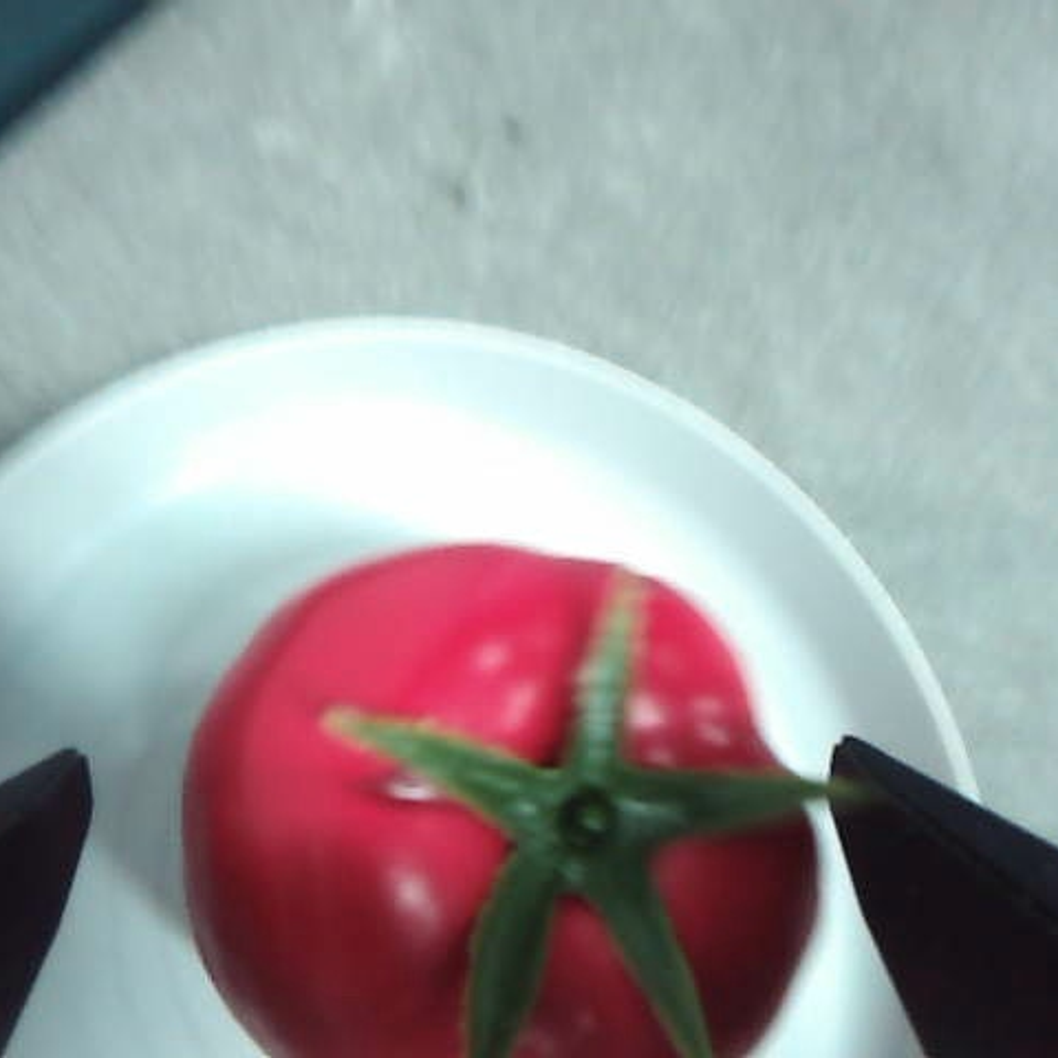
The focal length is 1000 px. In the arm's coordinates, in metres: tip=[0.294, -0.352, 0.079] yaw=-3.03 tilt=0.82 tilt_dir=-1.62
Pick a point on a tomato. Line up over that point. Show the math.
Tomato: at (347, 858)
Going straight down, the gripper lands at: (472, 770)
Offset right in the image ≈ -0.015 m
Offset up in the image ≈ -0.011 m
Image right, in the arm's axes = (cos(yaw), sin(yaw)) = (cos(-3.03), sin(-3.03)) = (-0.994, -0.111)
Image up, in the arm's axes = (-sin(yaw), cos(yaw)) = (0.111, -0.994)
Move = offset right × image right + offset up × image up = -0.015 × (-0.994, -0.111) + (-0.011) × (0.111, -0.994) = (0.014, 0.013) m
Goal = tip + move = (0.294, -0.352) + (0.014, 0.013) = (0.308, -0.339) m
Length of the move = √(0.014² + 0.013²) = 0.019 m
Already lined up (within 0.02 m)? 0.019 < 0.02, so yes
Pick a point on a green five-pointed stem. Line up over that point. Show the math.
Green five-pointed stem: at (587, 821)
Going straight down, the gripper lands at: (472, 770)
Offset right in the image ≈ 0.009 m
Offset up in the image ≈ -0.009 m
Image right, in the arm's axes = (cos(yaw), sin(yaw)) = (cos(-3.03), sin(-3.03)) = (-0.994, -0.111)
Image up, in the arm's axes = (-sin(yaw), cos(yaw)) = (0.111, -0.994)
Move = offset right × image right + offset up × image up = 0.009 × (-0.994, -0.111) + (-0.009) × (0.111, -0.994) = (-0.010, 0.008) m
Goal = tip + move = (0.294, -0.352) + (-0.010, 0.008) = (0.284, -0.344) m
Length of the move = √((-0.010)² + 0.008²) = 0.013 m
Already lined up (within 0.02 m)? 0.013 < 0.02, so yes
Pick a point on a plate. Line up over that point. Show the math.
Plate: at (73, 607)
Going straight down, the gripper lands at: (472, 770)
Offset right in the image ≈ -0.060 m
Offset up in the image ≈ 0.036 m
Image right, in the arm's axes = (cos(yaw), sin(yaw)) = (cos(-3.03), sin(-3.03)) = (-0.994, -0.111)
Image up, in the arm's axes = (-sin(yaw), cos(yaw)) = (0.111, -0.994)
Move = offset right × image right + offset up × image up = -0.060 × (-0.994, -0.111) + 0.036 × (0.111, -0.994) = (0.064, -0.029) m
Goal = tip + move = (0.294, -0.352) + (0.064, -0.029) = (0.358, -0.381) m
Length of the move = √(0.064² + (-0.029)²) = 0.070 m
Already lined up (within 0.02 m)? 0.070 ≥ 0.02, so no
